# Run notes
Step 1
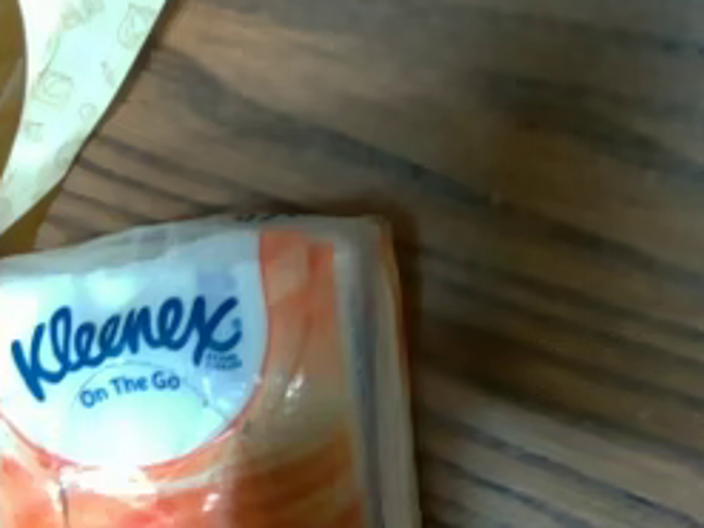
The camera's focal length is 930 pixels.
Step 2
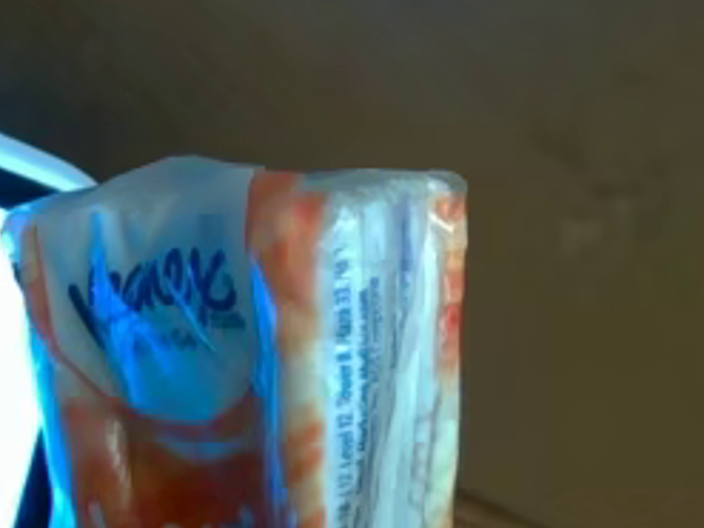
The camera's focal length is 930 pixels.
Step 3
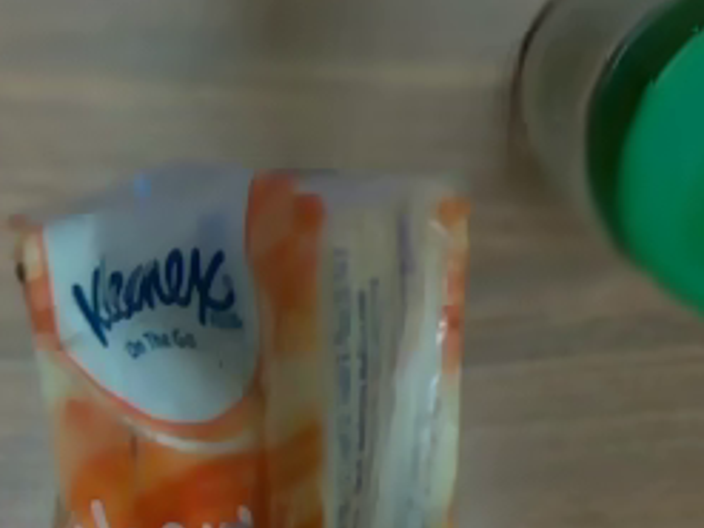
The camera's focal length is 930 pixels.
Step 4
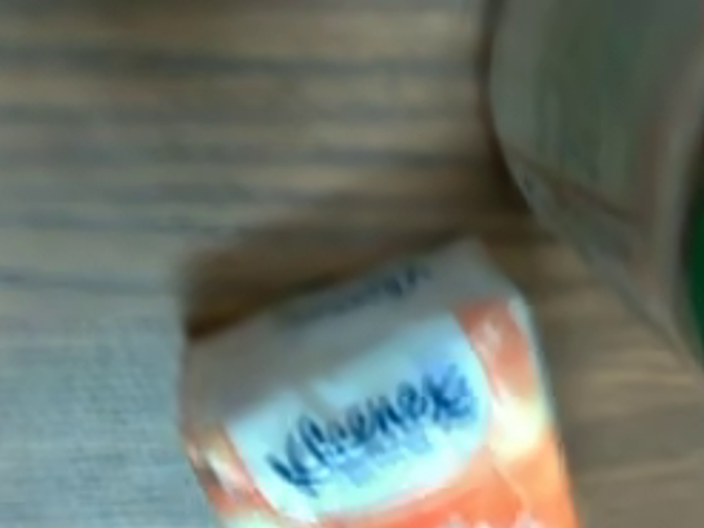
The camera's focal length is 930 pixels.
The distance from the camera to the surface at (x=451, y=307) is 5.2 inches.
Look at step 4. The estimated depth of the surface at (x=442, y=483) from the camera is 5.2 inches.
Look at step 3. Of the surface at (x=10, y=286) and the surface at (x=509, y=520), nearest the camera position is the surface at (x=10, y=286).
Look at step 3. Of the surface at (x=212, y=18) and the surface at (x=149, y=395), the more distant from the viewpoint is the surface at (x=212, y=18).
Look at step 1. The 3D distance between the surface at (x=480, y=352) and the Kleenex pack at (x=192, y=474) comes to 1.6 inches.
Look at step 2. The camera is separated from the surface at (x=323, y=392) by 3.4 inches.
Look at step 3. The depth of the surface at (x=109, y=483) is 4.3 inches.
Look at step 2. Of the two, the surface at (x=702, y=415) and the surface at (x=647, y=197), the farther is the surface at (x=702, y=415).
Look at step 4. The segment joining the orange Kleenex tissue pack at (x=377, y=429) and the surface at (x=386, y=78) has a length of 2.0 inches.
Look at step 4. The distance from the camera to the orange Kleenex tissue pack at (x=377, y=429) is 5.0 inches.
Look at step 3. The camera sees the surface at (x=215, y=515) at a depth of 4.1 inches.
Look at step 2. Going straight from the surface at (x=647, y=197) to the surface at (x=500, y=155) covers 1.4 inches.
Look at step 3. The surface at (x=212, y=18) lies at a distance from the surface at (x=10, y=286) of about 3.7 inches.
